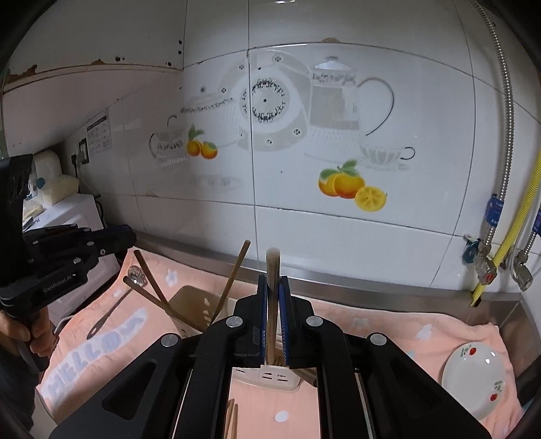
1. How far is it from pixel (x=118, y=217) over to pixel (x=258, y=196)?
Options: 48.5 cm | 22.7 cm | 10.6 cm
48.5 cm
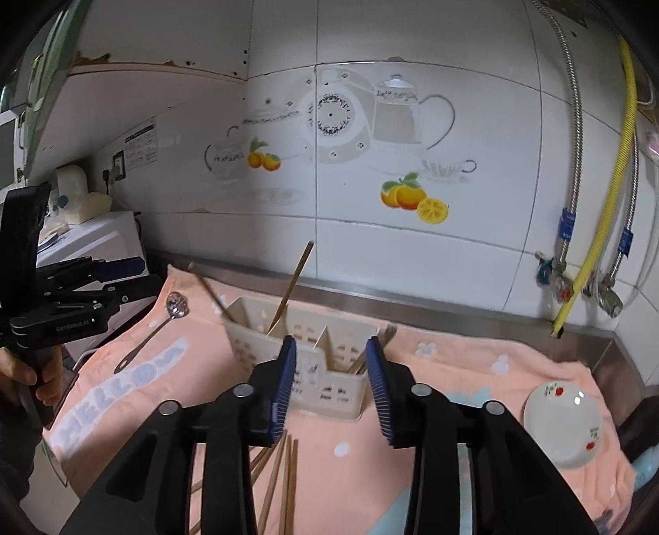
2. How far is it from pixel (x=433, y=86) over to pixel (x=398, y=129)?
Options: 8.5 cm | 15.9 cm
8.5 cm
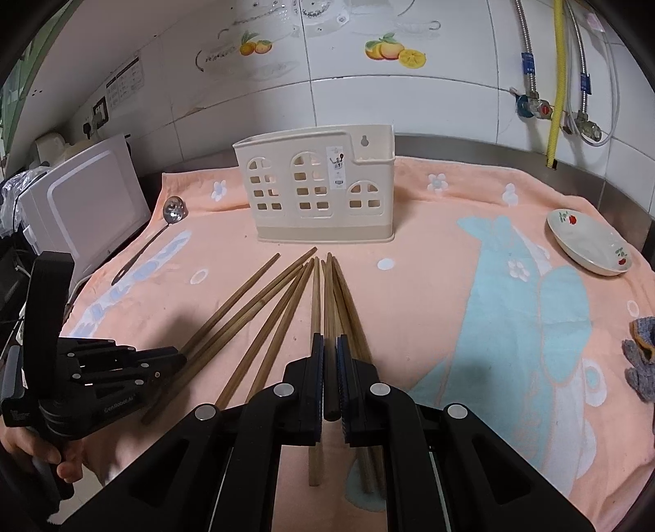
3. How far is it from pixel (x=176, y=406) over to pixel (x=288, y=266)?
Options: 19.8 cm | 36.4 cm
19.8 cm
